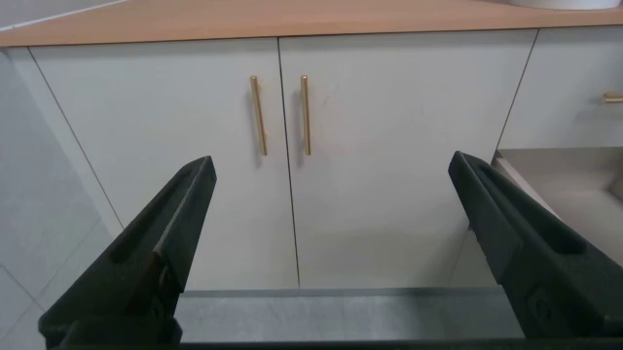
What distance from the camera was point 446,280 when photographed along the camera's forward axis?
800 mm

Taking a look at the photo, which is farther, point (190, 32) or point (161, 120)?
point (161, 120)

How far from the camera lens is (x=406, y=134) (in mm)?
550

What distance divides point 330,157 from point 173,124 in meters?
0.275

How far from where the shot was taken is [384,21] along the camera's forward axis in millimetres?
442

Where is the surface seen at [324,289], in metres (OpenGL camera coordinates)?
(0.035, -0.280, -0.820)

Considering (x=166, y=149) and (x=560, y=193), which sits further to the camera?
(x=560, y=193)

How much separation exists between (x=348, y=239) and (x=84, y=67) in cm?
57.3

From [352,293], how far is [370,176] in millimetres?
434

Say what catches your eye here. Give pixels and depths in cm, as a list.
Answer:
- cabinet doors (282, 195): 63.0 cm

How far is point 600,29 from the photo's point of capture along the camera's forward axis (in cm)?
45.2

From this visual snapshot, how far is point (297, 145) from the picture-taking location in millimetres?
562

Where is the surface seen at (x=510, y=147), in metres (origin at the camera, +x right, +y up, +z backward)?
(0.356, 0.059, -0.566)

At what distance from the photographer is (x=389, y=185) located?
2.023 ft

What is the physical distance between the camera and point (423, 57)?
47.3cm

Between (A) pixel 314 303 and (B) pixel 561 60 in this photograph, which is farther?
(A) pixel 314 303

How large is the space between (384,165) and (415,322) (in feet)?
1.624

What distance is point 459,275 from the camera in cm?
78.6
